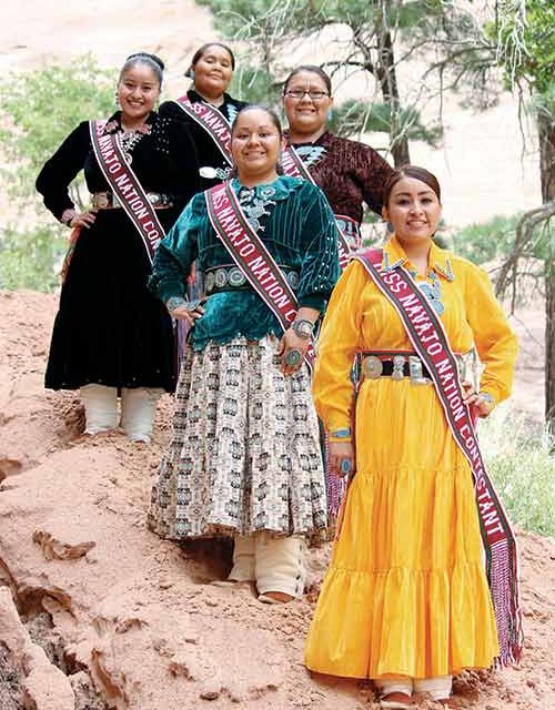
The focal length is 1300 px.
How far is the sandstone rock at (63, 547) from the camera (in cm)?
500.8
